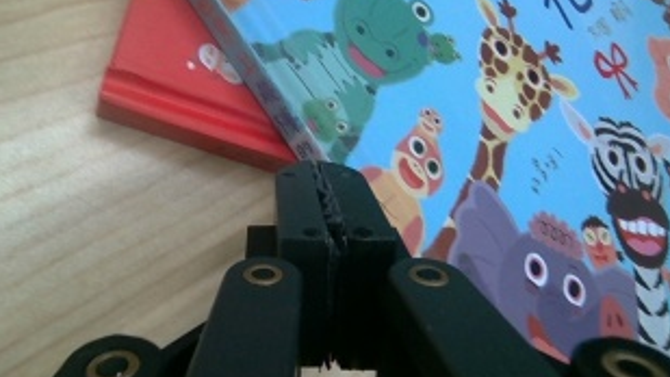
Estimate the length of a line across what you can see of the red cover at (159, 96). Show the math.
True span ≈ 3.0 cm
Edge pixels: (122, 123), (221, 53)
Span in pixels = sqrt((221 - 122)^2 + (123 - 53)^2) = 121 px
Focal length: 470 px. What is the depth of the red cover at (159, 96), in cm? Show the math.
Depth = focal length * true span / span in pixels = 470 * 3.0 / 121 = 11.7 cm
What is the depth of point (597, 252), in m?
0.161
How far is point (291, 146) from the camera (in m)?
0.112
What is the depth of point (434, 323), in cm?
6.2
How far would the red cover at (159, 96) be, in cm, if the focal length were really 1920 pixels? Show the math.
Depth = focal length * true span / span in pixels = 1920 * 3.0 / 121 = 47.6 cm
